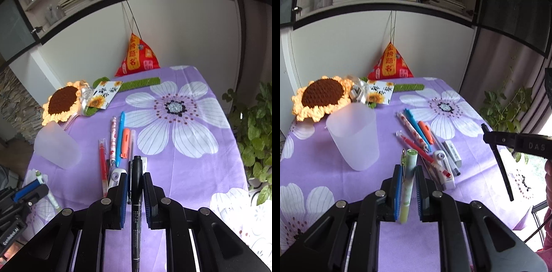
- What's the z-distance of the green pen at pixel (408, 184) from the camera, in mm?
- Approx. 122 mm
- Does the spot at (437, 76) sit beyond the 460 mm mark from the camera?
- Yes
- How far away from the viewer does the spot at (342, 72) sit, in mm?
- Approx. 517 mm
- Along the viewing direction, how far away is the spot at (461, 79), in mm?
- Approx. 866 mm
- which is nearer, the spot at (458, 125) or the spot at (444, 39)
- The spot at (458, 125)
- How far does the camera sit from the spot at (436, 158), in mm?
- Approx. 236 mm
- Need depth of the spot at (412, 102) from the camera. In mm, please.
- Approx. 371 mm
